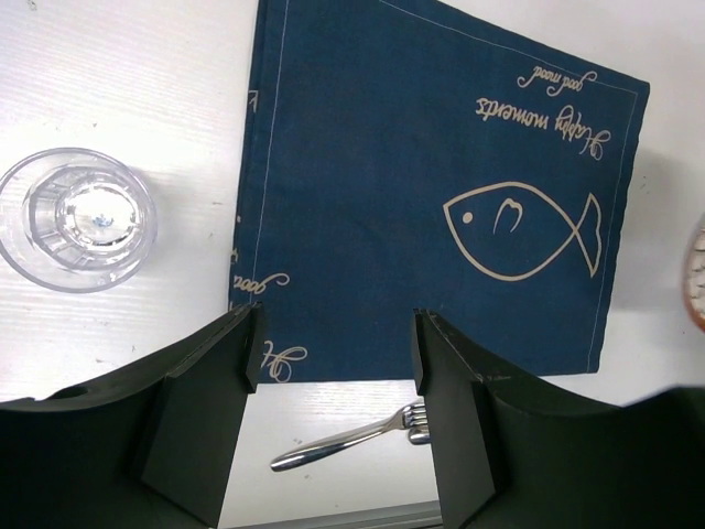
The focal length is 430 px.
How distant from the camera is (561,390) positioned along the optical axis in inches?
3.16

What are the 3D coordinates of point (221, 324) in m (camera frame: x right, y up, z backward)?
(-0.038, -0.016, -0.125)

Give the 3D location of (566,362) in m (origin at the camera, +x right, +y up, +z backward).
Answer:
(0.265, -0.116, -0.532)

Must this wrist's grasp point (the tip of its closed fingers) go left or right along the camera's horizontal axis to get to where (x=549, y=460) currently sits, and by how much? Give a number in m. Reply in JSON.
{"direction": "right", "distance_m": 0.031}

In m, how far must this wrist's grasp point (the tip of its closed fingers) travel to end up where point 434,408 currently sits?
0.047

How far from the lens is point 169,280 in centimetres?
35.0

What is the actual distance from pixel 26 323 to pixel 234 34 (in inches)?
10.68

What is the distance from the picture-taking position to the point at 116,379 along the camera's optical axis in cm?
8.4

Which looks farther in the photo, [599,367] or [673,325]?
[673,325]

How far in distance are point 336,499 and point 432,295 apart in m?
0.231

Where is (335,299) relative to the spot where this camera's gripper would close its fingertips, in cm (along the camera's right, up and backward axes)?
(-1.0, -1.2, -25.6)

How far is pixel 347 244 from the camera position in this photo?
0.403m

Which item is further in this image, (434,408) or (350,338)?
(350,338)

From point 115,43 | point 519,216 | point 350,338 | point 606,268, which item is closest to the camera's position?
point 115,43

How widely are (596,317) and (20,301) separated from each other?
59.6cm

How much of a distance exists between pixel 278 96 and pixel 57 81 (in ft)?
0.517

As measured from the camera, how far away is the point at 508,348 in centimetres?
49.4

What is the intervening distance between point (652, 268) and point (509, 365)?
1.990 ft

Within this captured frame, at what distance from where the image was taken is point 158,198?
0.339 metres

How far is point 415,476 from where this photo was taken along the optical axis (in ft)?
1.563

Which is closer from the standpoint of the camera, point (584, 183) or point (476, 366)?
point (476, 366)

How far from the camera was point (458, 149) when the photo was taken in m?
0.432

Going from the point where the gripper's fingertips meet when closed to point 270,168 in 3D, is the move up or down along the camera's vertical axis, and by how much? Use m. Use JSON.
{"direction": "up", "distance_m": 0.102}

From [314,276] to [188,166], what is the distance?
0.458 ft

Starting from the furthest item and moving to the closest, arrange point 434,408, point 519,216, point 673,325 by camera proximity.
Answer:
point 673,325 > point 519,216 > point 434,408

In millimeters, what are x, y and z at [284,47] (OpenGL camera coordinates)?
(-56, 183, -356)

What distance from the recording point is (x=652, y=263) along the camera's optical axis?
575 millimetres
